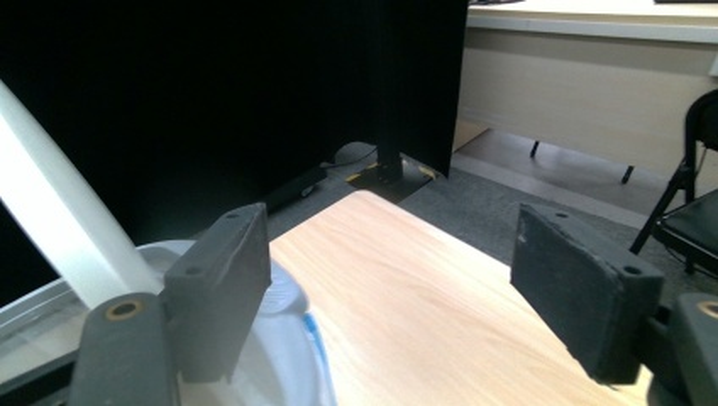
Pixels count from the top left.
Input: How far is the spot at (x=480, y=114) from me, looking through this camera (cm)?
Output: 166.4cm
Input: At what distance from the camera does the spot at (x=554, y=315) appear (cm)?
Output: 8.5cm
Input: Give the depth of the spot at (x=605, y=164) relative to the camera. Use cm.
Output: 172.3cm
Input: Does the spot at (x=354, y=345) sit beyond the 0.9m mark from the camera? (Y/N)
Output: N
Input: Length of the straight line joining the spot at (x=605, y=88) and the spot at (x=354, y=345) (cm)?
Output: 130.3cm
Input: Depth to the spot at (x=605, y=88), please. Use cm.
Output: 124.8cm
